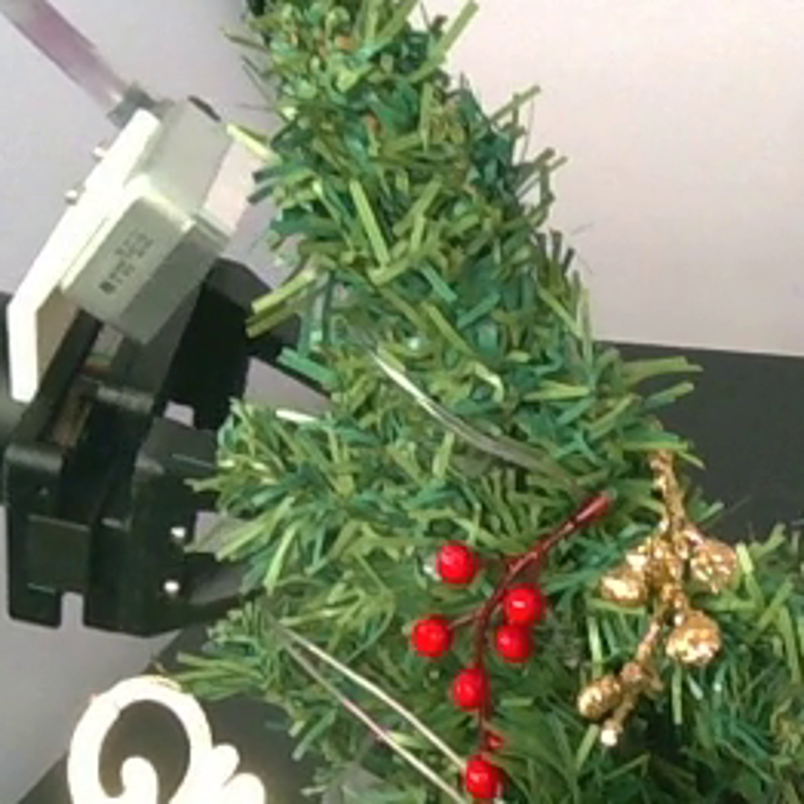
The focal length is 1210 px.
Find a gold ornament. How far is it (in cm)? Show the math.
Pixel: (673, 560)
Edge pixels: (598, 588), (717, 621)
Apparent size = √((717 − 598)² + (621 − 588)²) = 123 px
Actual size ≈ 2.4 cm
Distance = focal length × actual size ÷ apparent size = 1210 × 2.4 ÷ 123 = 23.6 cm
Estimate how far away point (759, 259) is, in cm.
82.4
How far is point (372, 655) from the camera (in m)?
0.269
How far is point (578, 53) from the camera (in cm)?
78.7
